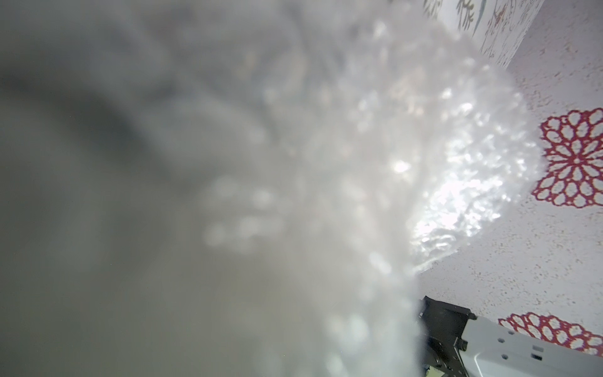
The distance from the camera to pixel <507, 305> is 51.1 cm.
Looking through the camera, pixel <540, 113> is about 42.0 cm away.
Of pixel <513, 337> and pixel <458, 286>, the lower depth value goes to pixel <513, 337>.
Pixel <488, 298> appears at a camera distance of 53.6 cm.
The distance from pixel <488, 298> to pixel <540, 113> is 41.9 cm.
